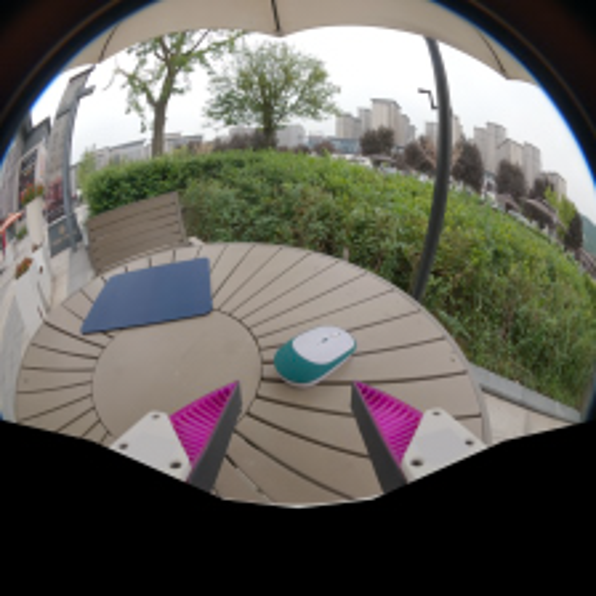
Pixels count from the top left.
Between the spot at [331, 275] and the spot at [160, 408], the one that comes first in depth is the spot at [160, 408].
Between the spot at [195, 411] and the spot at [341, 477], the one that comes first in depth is the spot at [195, 411].
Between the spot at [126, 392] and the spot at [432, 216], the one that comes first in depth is the spot at [126, 392].
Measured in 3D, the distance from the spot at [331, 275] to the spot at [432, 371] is 262 millimetres.
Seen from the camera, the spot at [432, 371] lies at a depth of 248 millimetres.
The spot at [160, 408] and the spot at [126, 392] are 56 millimetres apart.
